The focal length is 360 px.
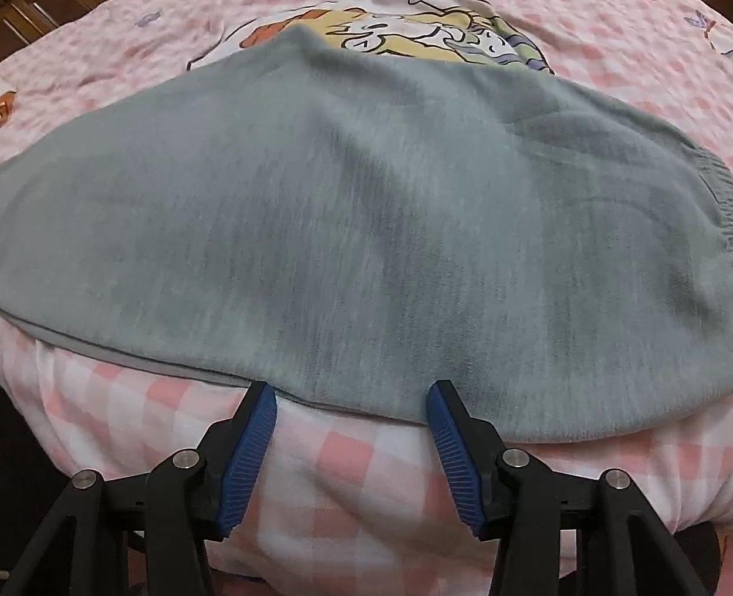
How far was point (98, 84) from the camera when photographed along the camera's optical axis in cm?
31.0

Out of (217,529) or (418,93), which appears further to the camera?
(418,93)

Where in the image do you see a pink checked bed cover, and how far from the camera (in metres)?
(330, 466), 0.105 metres

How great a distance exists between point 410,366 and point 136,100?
0.24m

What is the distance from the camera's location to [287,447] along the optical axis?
10.8cm

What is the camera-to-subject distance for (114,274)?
0.455 ft

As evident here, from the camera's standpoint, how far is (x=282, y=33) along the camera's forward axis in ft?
0.60

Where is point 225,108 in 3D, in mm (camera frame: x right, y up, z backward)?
(-75, 102, -165)

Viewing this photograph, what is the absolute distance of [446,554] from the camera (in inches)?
3.97

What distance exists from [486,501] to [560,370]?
6.1 cm

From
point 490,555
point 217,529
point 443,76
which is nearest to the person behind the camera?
point 217,529

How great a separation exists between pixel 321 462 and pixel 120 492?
62 millimetres

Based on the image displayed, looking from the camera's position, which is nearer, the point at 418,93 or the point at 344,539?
the point at 344,539

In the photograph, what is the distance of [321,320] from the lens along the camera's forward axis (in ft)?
0.41

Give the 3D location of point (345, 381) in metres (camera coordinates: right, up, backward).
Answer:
(-0.007, -0.028, -0.118)

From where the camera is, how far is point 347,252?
0.13 m

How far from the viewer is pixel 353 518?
0.10m

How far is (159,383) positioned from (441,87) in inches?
7.24
